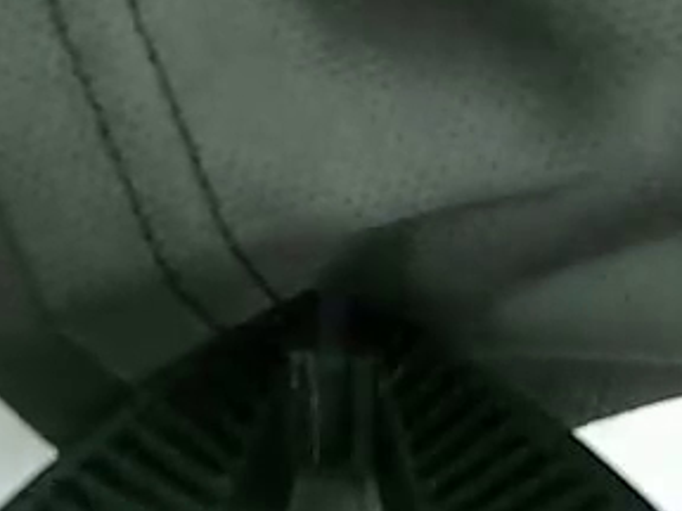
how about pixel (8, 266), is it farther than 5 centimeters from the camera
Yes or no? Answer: yes
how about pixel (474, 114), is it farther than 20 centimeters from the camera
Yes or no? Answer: no
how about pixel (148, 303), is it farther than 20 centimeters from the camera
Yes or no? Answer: no
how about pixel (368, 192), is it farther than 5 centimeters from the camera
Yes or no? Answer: yes
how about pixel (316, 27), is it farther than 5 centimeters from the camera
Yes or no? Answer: yes
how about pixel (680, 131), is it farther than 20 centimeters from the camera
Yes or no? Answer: no
